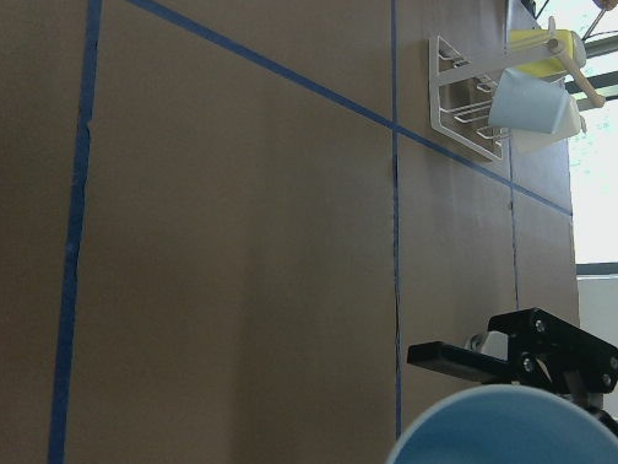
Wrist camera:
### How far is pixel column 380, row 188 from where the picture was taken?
I'd say 25.8 inches.

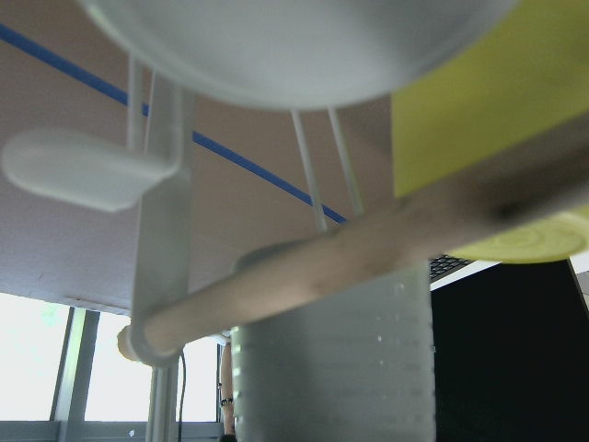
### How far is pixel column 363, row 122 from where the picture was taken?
I'd say 11.9 inches.

